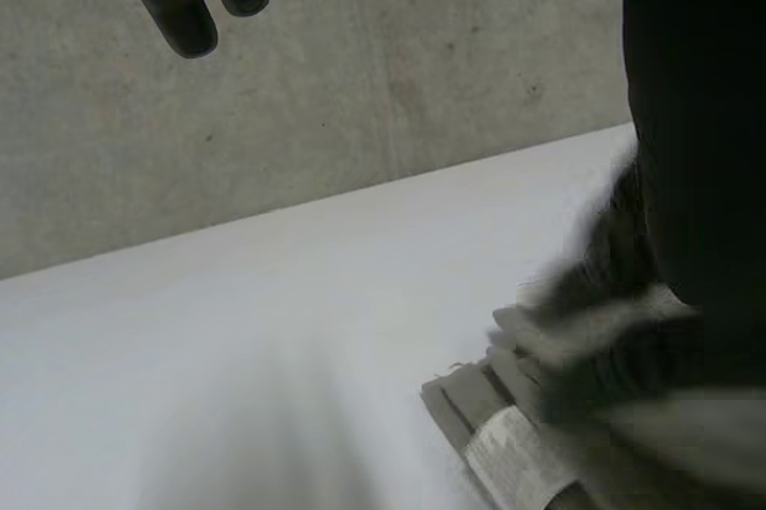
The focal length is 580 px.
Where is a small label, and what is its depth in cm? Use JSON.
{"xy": [521, 471], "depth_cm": 22.0}
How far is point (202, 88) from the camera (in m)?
0.64
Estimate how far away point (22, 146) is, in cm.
58.7
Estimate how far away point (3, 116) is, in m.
0.57
